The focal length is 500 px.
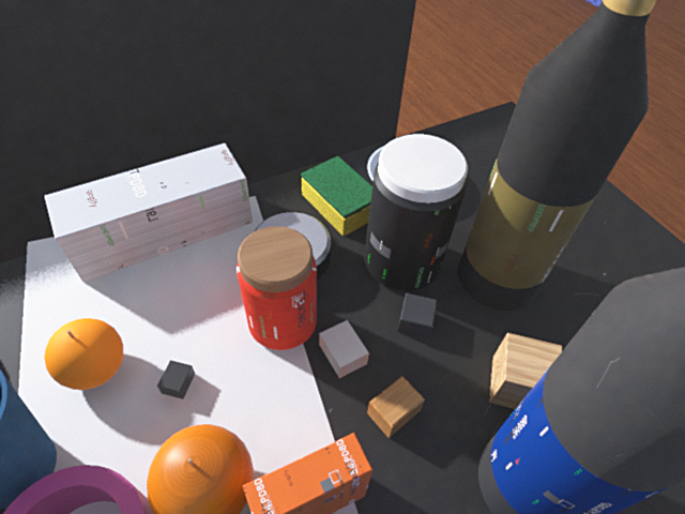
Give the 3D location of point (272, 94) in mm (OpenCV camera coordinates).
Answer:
(-126, -292, 900)

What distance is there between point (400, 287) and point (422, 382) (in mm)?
102

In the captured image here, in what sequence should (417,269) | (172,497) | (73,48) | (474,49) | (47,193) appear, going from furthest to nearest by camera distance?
1. (474,49)
2. (47,193)
3. (73,48)
4. (417,269)
5. (172,497)

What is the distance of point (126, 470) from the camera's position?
412mm

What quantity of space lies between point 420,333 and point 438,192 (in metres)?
0.15

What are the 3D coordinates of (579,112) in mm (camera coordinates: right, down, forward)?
(162, -98, 342)

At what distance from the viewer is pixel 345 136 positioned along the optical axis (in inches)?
41.84

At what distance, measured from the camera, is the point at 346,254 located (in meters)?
0.56

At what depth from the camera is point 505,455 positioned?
35.8 centimetres

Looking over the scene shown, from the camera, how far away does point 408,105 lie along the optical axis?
2007mm

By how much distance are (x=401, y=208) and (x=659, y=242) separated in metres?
0.36

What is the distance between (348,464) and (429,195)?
0.22 meters

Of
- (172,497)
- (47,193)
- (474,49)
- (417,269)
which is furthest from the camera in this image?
(474,49)

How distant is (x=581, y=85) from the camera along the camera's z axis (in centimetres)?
33.7

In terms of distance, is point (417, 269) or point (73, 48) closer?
point (417, 269)

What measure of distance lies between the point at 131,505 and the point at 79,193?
309mm

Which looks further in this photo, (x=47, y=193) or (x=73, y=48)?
(x=47, y=193)

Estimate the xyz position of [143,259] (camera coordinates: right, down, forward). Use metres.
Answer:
(-0.216, 0.003, 0.544)

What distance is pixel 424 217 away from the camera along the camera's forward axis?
0.44 meters

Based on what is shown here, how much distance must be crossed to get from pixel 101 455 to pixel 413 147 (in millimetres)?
378

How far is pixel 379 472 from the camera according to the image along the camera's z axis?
0.42 meters

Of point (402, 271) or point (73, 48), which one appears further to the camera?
point (73, 48)

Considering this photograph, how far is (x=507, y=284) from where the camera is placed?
49.0cm
